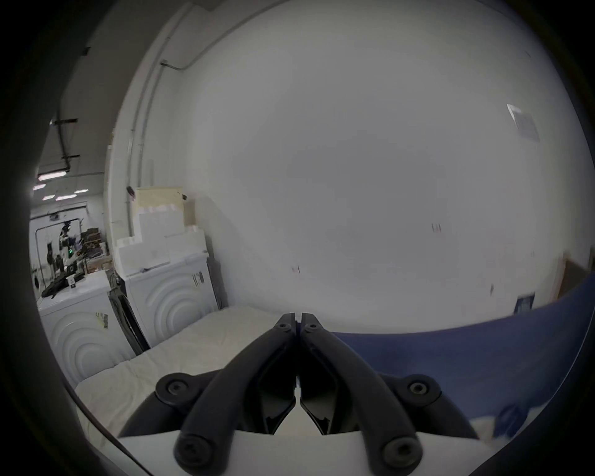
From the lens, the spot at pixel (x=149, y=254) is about 728 mm away.
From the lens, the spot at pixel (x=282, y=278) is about 942 mm away.
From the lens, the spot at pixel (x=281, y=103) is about 762 mm away.
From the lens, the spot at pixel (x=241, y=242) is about 1052 mm away.
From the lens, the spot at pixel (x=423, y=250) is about 587 mm away.
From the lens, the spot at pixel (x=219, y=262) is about 1215 mm away.
